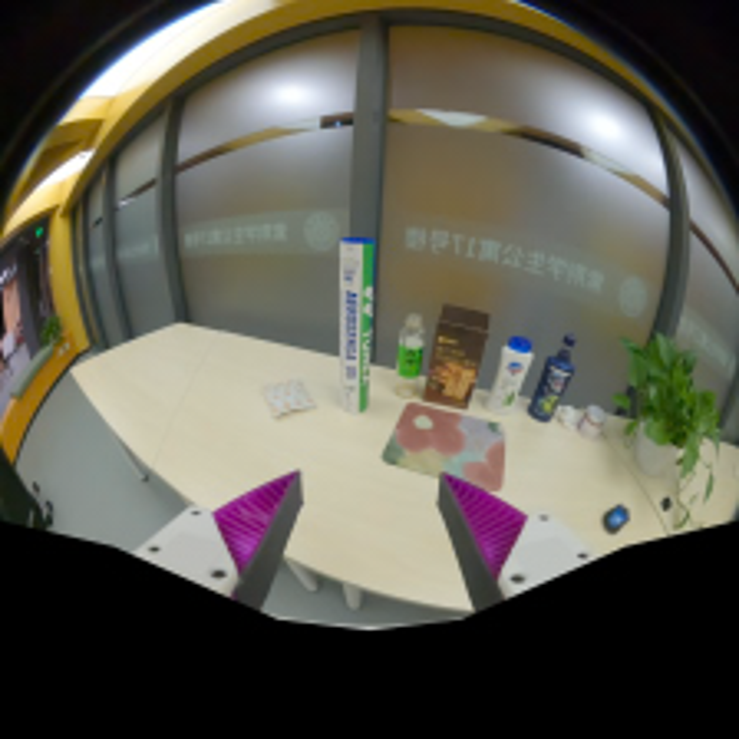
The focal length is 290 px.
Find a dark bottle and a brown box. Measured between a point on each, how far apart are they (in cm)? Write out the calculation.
Dark bottle: at (552, 381), depth ≈ 59.6 cm
Brown box: at (456, 354), depth ≈ 62.9 cm
Offset in the image plane ≈ 25.3 cm
Depth offset = 62.9 − 59.6 = 3.3 cm
Distance = √(offset in the image plane² + depth offset²) = √(25.3² + 3.3²) = 25.5 cm
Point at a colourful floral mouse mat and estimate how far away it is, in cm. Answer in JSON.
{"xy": [443, 437], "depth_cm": 61.4}
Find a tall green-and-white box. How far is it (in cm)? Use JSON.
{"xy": [354, 298], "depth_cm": 52.7}
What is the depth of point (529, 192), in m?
0.557
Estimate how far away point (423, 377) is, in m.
0.816
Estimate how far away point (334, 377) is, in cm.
80.3
